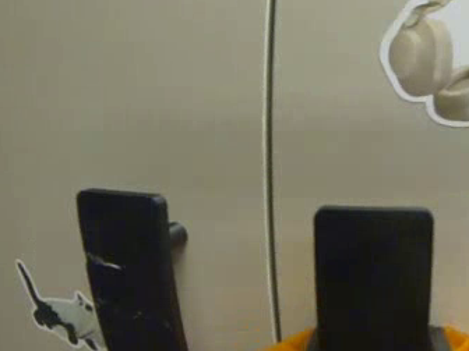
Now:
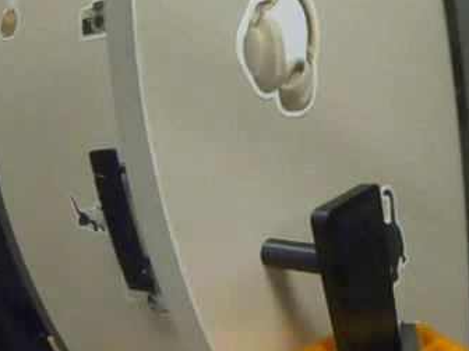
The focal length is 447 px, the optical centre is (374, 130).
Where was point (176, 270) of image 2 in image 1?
moved
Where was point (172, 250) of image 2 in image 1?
moved
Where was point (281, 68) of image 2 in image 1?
moved
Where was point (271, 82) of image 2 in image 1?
moved
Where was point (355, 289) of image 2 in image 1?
on the gripper
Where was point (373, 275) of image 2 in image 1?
on the gripper
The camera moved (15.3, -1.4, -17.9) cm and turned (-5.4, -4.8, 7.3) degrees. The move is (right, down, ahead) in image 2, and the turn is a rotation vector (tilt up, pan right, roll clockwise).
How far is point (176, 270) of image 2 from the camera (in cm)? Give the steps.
Same point in image 1: it moved, so can't triangulate
Depth ≈ 10.4 cm
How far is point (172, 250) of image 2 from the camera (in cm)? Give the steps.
Same point in image 1: it moved, so can't triangulate
Depth ≈ 10.3 cm
